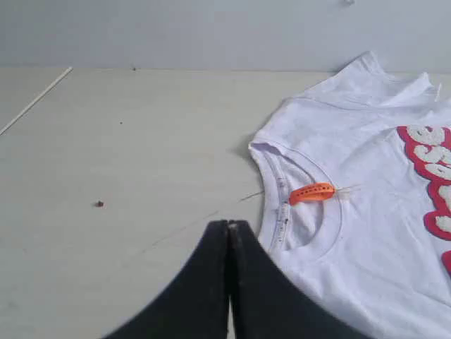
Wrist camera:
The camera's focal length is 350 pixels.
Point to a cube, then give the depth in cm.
Not in view
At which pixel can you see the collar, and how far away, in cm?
(282, 205), 37 centimeters
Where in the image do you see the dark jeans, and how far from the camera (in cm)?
No dark jeans in this image
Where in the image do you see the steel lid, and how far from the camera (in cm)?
No steel lid in this image
